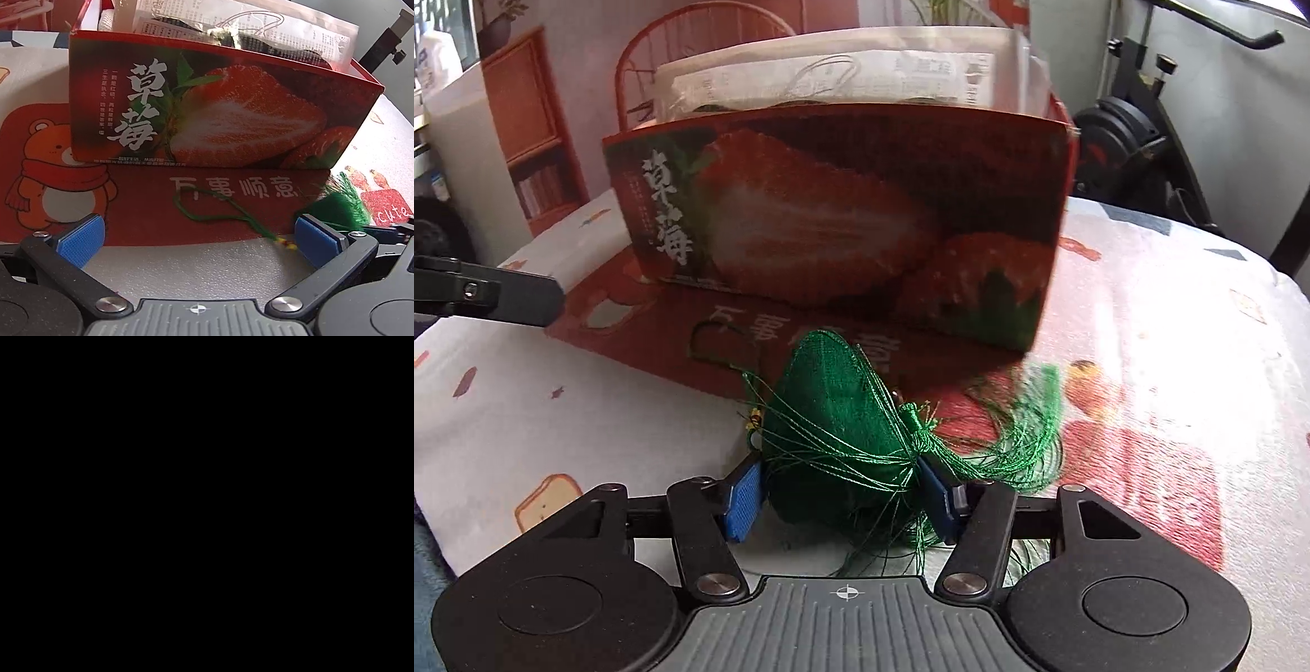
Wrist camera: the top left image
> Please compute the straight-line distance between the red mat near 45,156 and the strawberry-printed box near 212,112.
About 16.6 centimetres.
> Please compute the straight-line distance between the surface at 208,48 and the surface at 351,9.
About 118.2 centimetres.
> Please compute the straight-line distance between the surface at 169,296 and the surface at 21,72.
About 34.9 centimetres.
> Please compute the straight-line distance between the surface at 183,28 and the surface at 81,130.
About 12.5 centimetres.
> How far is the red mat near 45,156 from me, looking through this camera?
Maybe 26.0 centimetres.
